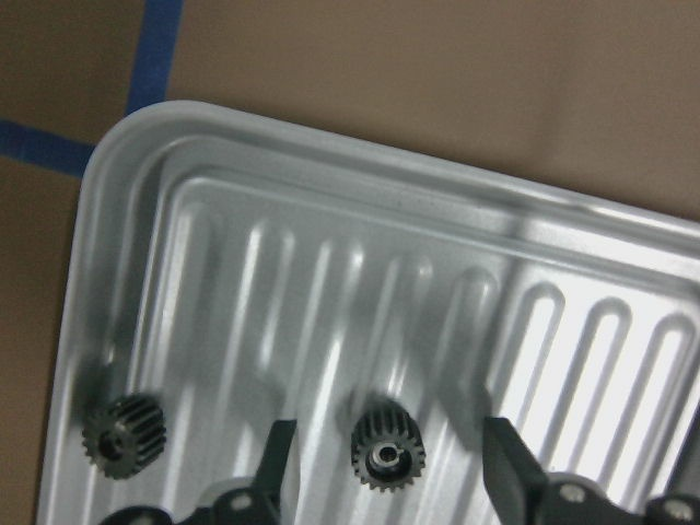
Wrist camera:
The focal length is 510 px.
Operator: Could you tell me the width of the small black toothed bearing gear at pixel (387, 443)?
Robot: 0.8 inches
